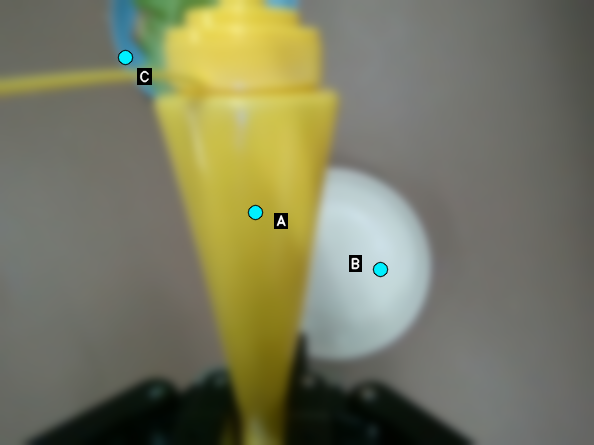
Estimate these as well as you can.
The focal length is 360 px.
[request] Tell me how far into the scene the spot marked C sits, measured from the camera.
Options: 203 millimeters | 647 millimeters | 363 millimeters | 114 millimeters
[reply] 363 millimeters
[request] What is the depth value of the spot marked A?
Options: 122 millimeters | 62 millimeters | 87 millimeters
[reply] 87 millimeters
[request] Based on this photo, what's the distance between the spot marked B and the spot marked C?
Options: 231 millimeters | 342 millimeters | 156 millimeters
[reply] 342 millimeters
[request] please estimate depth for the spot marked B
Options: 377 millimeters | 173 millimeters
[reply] 377 millimeters
